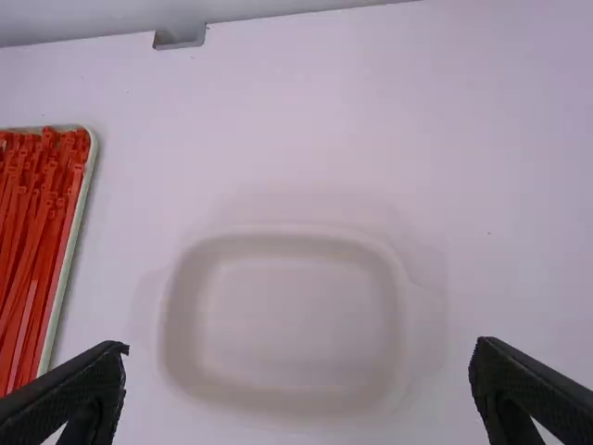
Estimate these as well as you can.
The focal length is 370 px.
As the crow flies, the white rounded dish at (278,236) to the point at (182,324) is 10.7 cm.
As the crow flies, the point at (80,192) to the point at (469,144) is 37.9 cm.
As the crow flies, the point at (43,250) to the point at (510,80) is 47.8 cm.
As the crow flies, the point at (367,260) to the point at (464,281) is 8.1 cm.
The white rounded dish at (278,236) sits 29.6 cm from the camera.
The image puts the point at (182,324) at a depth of 29.8 cm.
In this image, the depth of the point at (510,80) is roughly 34.1 cm.
